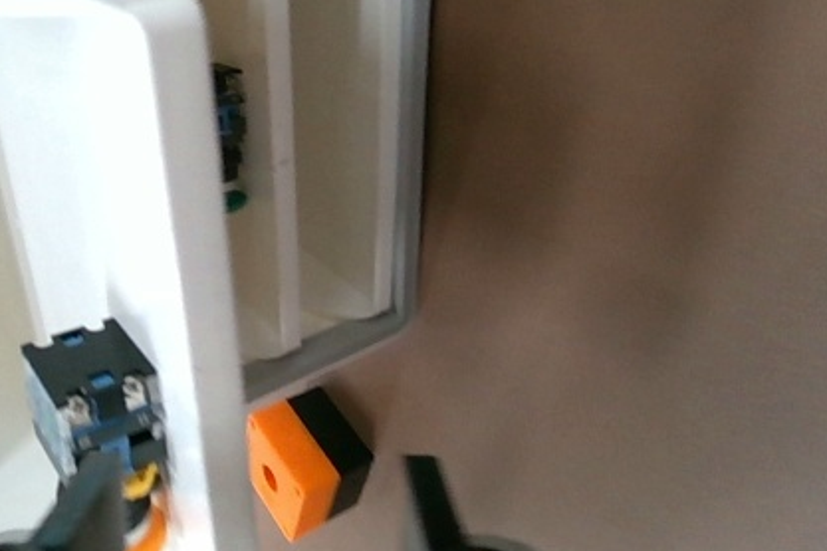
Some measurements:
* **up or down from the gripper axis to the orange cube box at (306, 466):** down
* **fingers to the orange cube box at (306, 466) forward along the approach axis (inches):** 15
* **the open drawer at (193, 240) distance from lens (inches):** 7
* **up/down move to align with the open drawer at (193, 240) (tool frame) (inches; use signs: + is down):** -2
